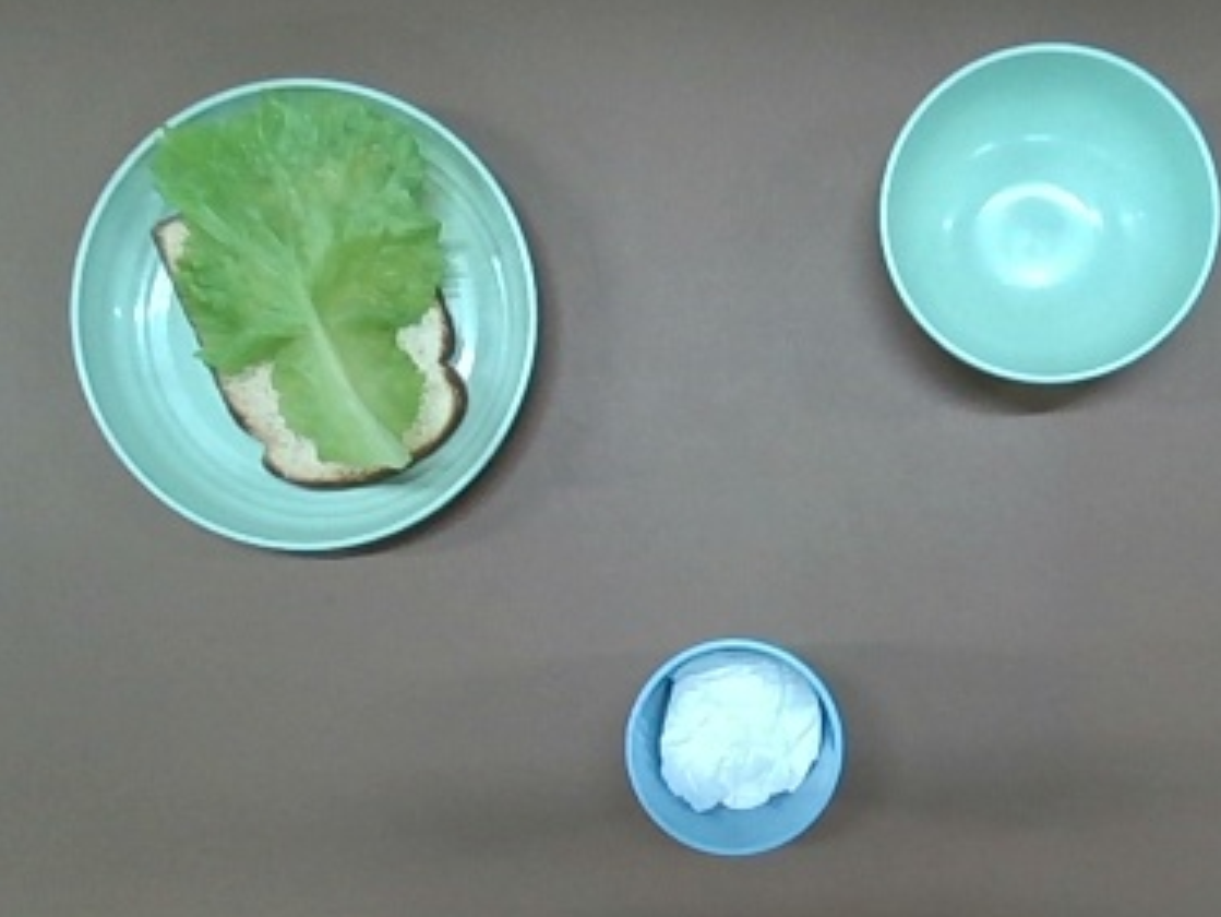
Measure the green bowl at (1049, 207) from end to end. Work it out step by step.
Actual span ≈ 13.4 cm
Opposite edges: (1050, 44), (1050, 381)
Apparent span = 381 − 44 = 337 px
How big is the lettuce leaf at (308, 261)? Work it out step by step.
Actual span ≈ 16.3 cm
Opposite edges: (275, 92), (349, 462)
Apparent span = √((349 − 275)² + (462 − 92)²) = 377 px
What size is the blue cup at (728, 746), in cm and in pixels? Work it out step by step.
Actual span ≈ 8.9 cm
Opposite edges: (626, 746), (842, 746)
Apparent span = 842 − 626 = 216 px
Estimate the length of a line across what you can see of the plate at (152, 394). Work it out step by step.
Actual span ≈ 19.9 cm
Opposite edges: (73, 314), (535, 314)
Apparent span = 535 − 73 = 462 px
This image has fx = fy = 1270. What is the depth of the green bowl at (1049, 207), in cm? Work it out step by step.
Distance = focal length × actual span ÷ apparent span = 1270 × 13.4 ÷ 337 = 50.5 cm
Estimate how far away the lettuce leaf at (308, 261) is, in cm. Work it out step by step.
Distance = focal length × actual span ÷ apparent span = 1270 × 16.3 ÷ 377 = 54.9 cm
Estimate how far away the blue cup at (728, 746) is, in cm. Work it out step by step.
Distance = focal length × actual span ÷ apparent span = 1270 × 8.9 ÷ 216 = 52.3 cm
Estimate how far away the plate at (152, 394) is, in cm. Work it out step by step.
Distance = focal length × actual span ÷ apparent span = 1270 × 19.9 ÷ 462 = 54.7 cm
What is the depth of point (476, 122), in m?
0.556
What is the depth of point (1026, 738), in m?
0.562
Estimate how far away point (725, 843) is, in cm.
51.7
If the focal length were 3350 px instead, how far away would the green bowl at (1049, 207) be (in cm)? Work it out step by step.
Distance = focal length × actual span ÷ apparent span = 3350 × 13.4 ÷ 337 = 133.2 cm
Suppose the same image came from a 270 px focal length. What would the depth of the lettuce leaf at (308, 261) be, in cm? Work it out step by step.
Distance = focal length × actual span ÷ apparent span = 270 × 16.3 ÷ 377 = 11.7 cm
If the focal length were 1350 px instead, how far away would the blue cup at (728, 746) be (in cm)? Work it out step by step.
Distance = focal length × actual span ÷ apparent span = 1350 × 8.9 ÷ 216 = 55.6 cm
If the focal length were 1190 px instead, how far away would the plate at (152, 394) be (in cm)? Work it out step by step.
Distance = focal length × actual span ÷ apparent span = 1190 × 19.9 ÷ 462 = 51.3 cm
